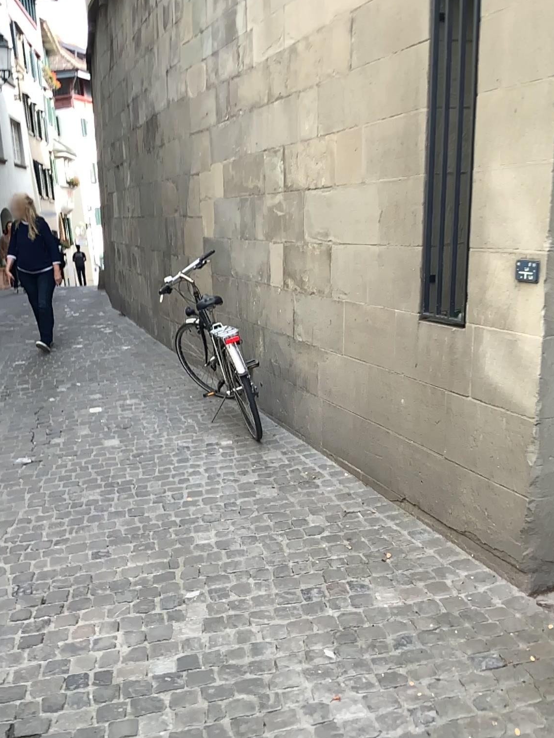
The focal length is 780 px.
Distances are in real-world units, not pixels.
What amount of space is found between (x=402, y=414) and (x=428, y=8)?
1769 mm

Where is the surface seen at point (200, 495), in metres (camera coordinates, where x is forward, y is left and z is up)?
(4.05, 0.40, -0.66)

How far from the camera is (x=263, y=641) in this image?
8.83 feet

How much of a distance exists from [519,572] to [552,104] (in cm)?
169

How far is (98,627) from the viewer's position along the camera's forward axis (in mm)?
2862

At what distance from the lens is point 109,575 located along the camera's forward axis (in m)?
3.25

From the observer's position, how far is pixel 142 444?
194 inches

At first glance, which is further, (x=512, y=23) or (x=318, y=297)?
(x=318, y=297)

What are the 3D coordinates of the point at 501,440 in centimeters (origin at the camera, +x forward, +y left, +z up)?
(302, -87, -28)

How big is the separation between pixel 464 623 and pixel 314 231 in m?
2.42

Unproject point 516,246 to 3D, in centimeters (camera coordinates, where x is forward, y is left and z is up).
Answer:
(283, -86, 44)

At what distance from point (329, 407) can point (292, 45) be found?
6.92 ft

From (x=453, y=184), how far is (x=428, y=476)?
130cm

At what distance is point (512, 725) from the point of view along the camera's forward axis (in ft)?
7.18

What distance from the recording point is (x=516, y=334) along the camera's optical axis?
2902 millimetres

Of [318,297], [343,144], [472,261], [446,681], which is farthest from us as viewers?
[318,297]

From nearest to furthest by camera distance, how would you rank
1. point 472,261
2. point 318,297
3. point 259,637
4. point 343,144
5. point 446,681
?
point 446,681
point 259,637
point 472,261
point 343,144
point 318,297

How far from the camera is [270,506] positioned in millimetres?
3852

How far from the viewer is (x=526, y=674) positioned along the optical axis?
2419 millimetres

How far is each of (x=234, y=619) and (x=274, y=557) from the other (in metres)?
0.51

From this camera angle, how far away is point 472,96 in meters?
3.16

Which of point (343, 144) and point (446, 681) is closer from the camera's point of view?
point (446, 681)
